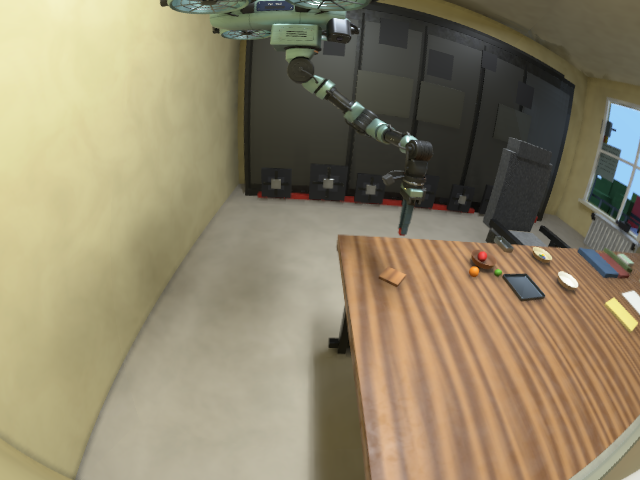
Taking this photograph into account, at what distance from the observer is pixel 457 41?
7.996ft

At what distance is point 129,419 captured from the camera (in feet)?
2.952

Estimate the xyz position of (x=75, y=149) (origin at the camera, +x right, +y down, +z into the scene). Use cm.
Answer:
(-110.8, -41.0, 79.9)

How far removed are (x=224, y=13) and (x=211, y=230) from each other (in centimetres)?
225.3

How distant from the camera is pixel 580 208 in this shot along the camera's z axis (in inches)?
138.60

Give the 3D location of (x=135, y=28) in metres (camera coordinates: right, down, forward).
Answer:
(-1.074, -1.231, 0.935)

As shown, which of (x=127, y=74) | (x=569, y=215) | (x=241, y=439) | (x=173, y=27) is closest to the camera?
(x=241, y=439)

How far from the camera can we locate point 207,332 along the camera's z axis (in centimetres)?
151.4

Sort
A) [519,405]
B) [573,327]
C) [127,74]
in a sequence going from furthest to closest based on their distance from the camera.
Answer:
[127,74], [573,327], [519,405]

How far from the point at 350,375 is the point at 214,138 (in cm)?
265.0

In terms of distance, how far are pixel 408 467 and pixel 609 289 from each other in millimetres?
1551

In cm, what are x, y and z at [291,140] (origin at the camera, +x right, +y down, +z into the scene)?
(-35.3, -123.1, 313.7)

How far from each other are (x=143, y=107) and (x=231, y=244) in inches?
57.77

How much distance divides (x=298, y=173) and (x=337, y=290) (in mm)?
1895

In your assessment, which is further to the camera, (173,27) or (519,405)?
(173,27)

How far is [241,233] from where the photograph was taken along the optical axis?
2.615 m

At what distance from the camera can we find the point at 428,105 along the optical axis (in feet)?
9.452

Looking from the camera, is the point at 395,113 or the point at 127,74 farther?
the point at 395,113

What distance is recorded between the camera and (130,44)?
95.5 centimetres

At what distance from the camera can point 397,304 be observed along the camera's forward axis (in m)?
0.790

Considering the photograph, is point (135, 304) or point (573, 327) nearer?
point (573, 327)

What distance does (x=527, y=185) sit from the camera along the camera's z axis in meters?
1.633

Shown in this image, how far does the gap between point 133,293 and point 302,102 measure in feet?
8.787
